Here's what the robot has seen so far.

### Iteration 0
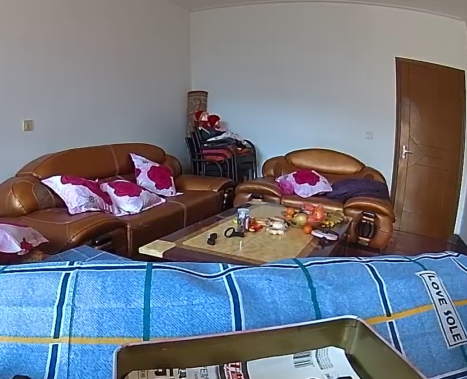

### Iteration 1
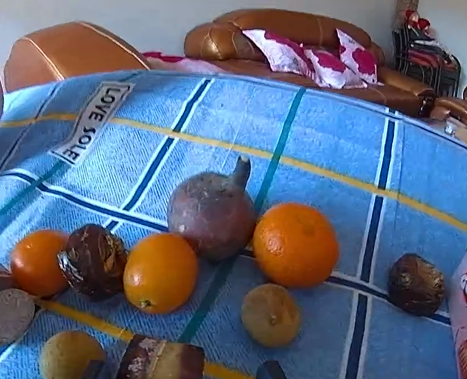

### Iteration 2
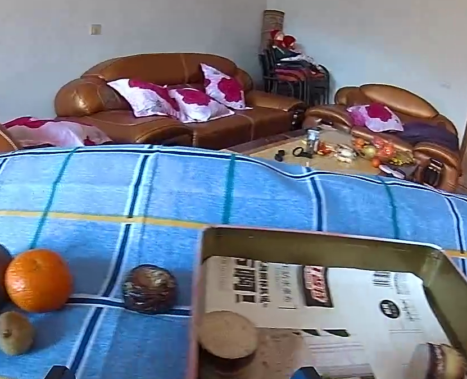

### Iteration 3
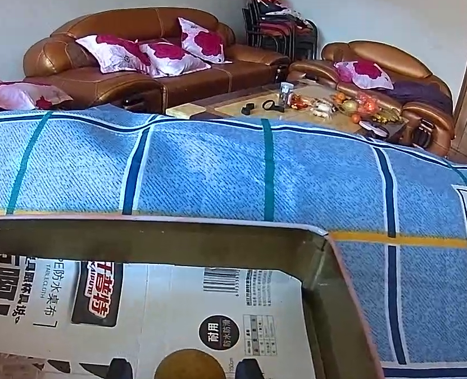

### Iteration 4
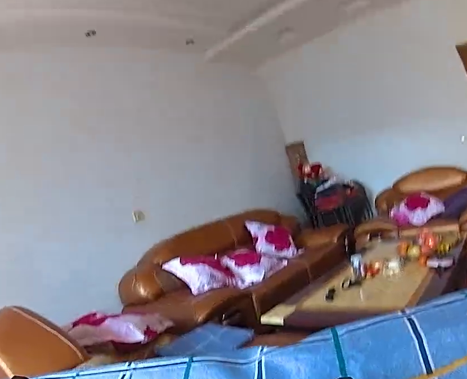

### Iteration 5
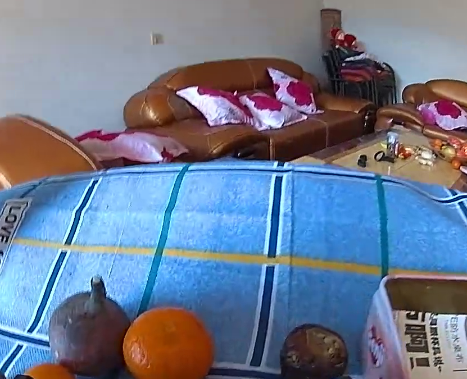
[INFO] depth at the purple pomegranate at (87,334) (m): 0.15
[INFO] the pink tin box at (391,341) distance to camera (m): 0.13
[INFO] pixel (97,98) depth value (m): 2.25
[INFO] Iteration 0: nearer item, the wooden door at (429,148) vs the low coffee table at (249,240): low coffee table
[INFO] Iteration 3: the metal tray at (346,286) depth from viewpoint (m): 0.13
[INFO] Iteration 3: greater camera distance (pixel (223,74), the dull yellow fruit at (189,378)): pixel (223,74)
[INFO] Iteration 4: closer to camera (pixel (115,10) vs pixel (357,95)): pixel (115,10)
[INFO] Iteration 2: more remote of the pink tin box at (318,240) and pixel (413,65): pixel (413,65)
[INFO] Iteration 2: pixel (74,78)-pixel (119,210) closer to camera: pixel (119,210)
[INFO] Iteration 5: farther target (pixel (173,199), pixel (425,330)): pixel (173,199)
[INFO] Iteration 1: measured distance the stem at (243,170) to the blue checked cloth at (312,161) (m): 0.09
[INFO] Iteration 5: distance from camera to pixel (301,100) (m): 2.87
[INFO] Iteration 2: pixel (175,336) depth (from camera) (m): 0.20
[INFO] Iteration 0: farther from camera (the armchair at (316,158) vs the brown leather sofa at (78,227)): armchair
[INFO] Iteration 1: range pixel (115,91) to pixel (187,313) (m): 0.22
